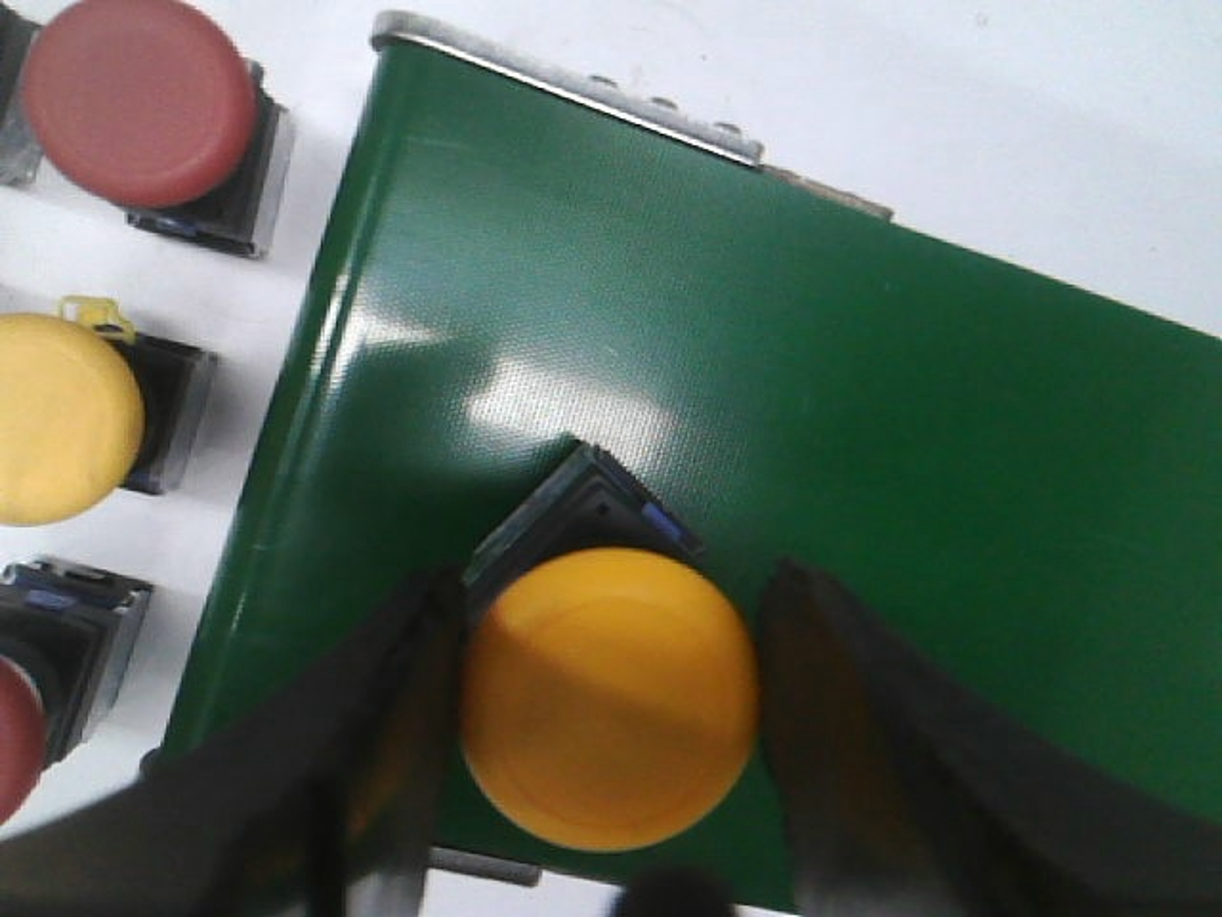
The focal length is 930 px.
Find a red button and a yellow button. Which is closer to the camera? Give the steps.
Red button: at (138, 90), depth ≈ 16.8 cm
Yellow button: at (608, 679), depth ≈ 12.0 cm
Compare the depths: 12.0 < 16.8
Answer: yellow button
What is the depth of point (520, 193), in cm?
18.7
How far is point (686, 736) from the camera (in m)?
0.12
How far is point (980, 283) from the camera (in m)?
0.21
